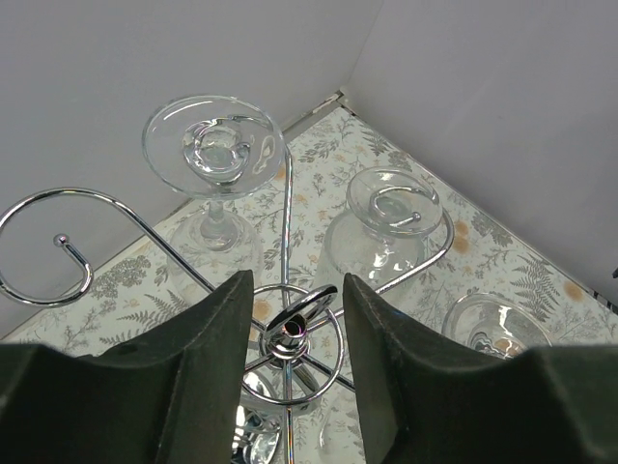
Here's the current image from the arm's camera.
1. how much behind the spot at [143, 53] is the spot at [443, 319]
[A] 24.5cm
[B] 16.4cm
[C] 36.7cm
A
2. Estimate the true distance between the spot at [59, 84] and the spot at [82, 215].
[A] 16.7cm
[B] 26.4cm
A
3. Please compare the spot at [144, 70] and the spot at [20, 60] and say which is nearer to the camera.
[A] the spot at [144, 70]
[B] the spot at [20, 60]
B
4. More than 21cm between the camera and the spot at [59, 84]?
[A] Yes
[B] No
A
5. Which is the far one, the spot at [82, 215] or the spot at [321, 180]?
[A] the spot at [82, 215]
[B] the spot at [321, 180]
B
6. Length of the straight line joining the spot at [321, 180] and the spot at [20, 60]?
[A] 75.7cm
[B] 47.5cm
B
